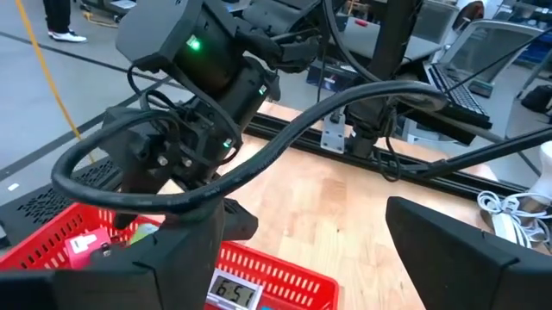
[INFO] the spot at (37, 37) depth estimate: 2.757m
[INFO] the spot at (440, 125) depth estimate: 0.752m
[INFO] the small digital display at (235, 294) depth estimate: 0.307m
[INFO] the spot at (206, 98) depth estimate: 0.205m
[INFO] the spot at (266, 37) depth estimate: 0.235m
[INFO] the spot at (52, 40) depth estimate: 2.782m
